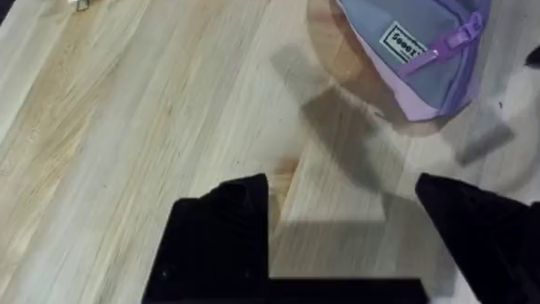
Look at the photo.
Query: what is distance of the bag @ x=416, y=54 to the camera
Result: 27.6 cm
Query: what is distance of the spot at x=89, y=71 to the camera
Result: 37.9 cm
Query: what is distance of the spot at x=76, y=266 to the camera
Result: 31.9 cm
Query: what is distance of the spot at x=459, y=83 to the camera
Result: 26.5 cm
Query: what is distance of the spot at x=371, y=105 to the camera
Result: 32.7 cm
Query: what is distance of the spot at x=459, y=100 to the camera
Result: 28.6 cm
